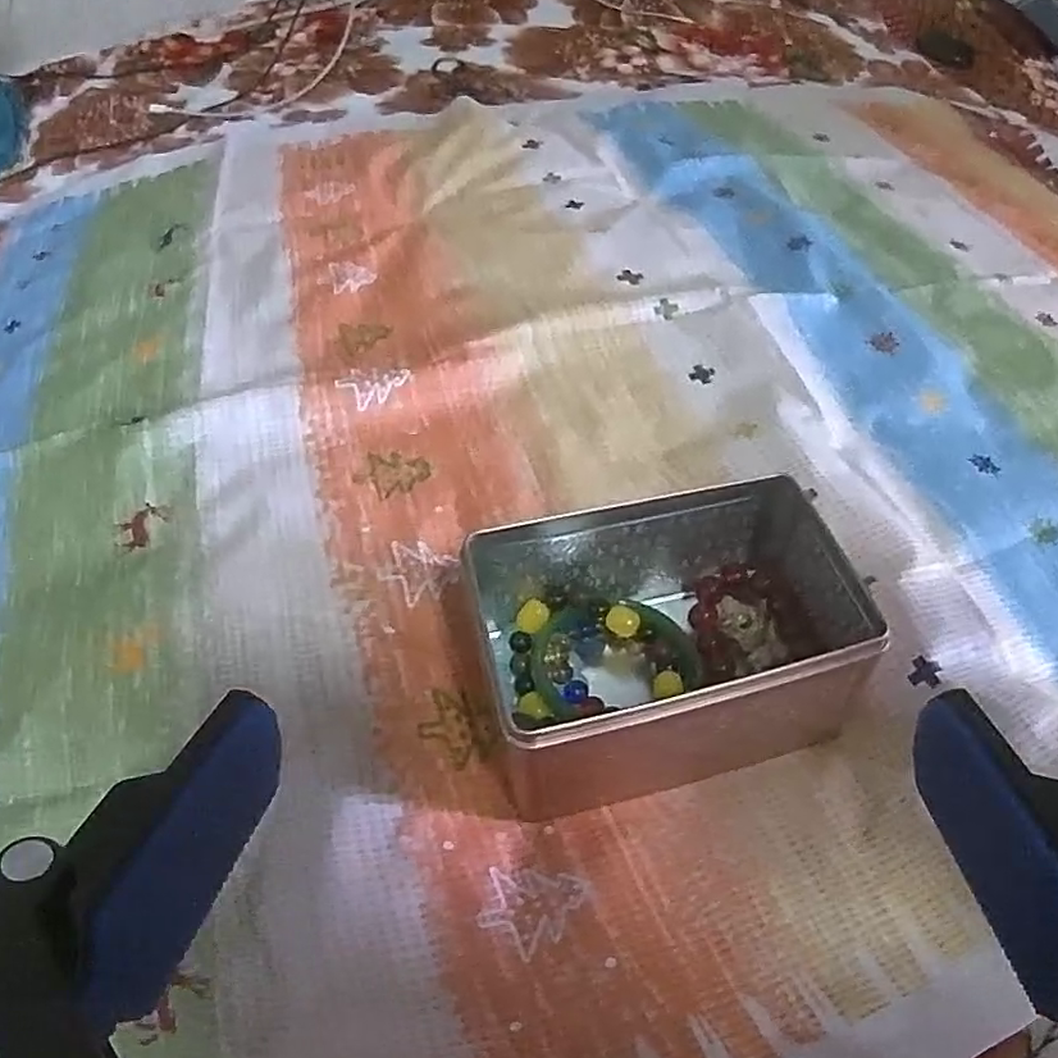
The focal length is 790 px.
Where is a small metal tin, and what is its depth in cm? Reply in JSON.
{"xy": [628, 553], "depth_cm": 32.3}
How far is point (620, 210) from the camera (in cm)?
60.0
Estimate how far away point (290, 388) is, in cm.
41.6
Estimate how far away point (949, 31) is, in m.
1.007
